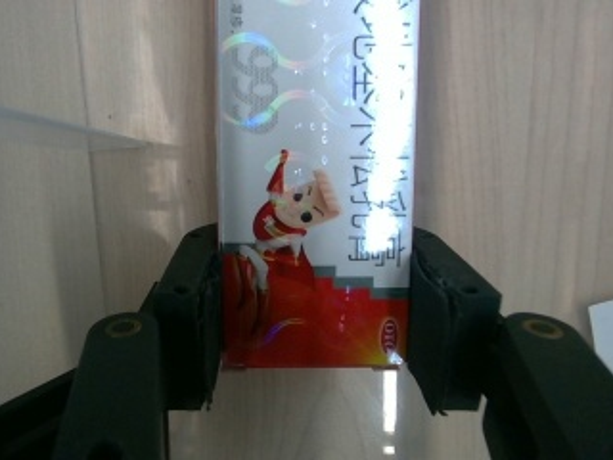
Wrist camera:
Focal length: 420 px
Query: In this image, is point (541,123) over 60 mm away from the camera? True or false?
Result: true
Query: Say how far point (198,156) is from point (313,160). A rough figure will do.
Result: Roughly 38 mm.
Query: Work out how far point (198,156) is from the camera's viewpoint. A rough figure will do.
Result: Close to 106 mm.
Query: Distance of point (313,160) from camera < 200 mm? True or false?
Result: true
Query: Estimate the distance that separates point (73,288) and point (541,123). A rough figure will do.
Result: About 131 mm.
